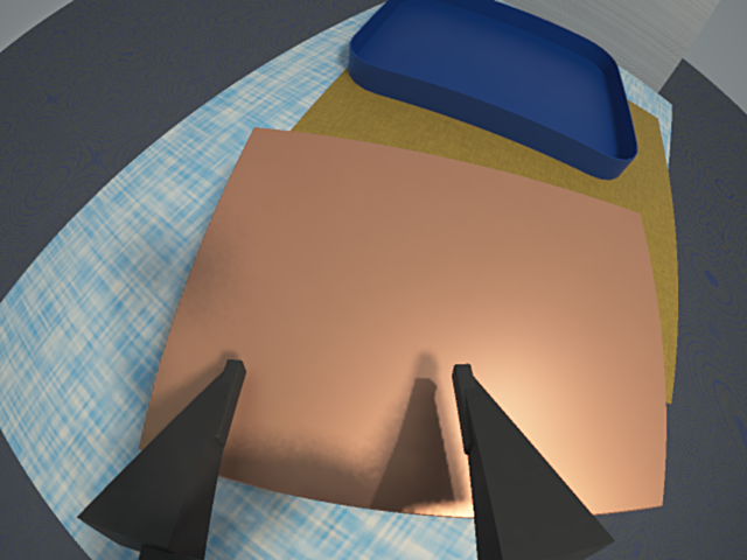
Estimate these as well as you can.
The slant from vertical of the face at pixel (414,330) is 90°.
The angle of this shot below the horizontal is 65°.
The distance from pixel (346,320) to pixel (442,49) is 45 centimetres.
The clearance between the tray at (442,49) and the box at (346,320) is 15 centimetres.
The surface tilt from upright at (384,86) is 0°.
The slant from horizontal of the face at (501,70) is 0°.
